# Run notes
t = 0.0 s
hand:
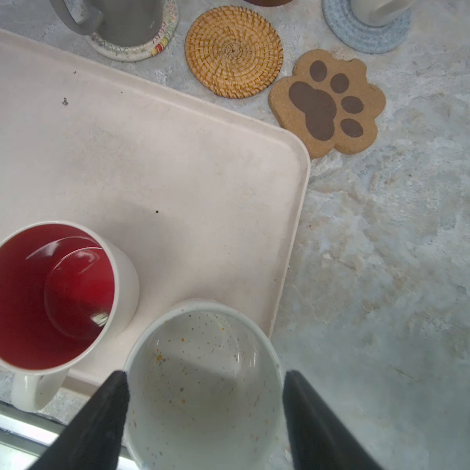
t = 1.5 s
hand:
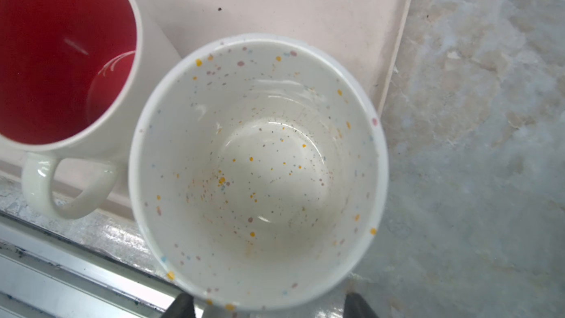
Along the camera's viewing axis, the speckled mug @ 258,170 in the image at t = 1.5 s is 0.181 metres out.
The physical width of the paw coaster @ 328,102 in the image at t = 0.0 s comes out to 0.113 metres.
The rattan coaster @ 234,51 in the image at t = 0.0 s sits 0.286 metres from the camera.
